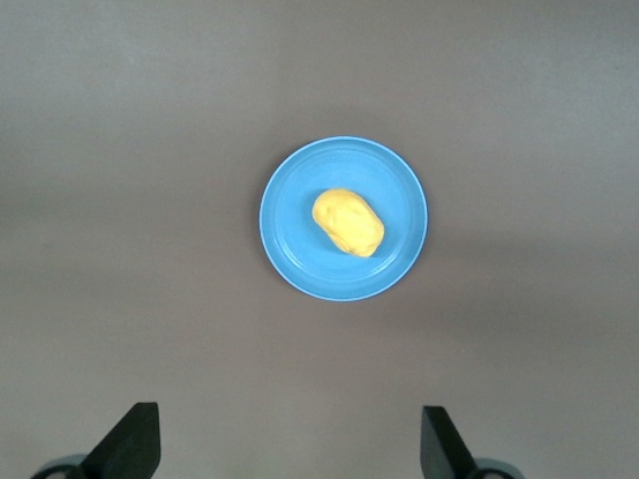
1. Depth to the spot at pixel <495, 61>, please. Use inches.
Approximately 20.1 inches
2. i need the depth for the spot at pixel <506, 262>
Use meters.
Approximately 0.564 meters
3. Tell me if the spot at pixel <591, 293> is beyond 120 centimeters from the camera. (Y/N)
N
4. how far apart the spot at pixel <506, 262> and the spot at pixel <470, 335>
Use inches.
Approximately 4.3 inches
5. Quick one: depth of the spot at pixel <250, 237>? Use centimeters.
Approximately 55.9 centimeters
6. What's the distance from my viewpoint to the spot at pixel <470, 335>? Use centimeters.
Approximately 58.8 centimeters
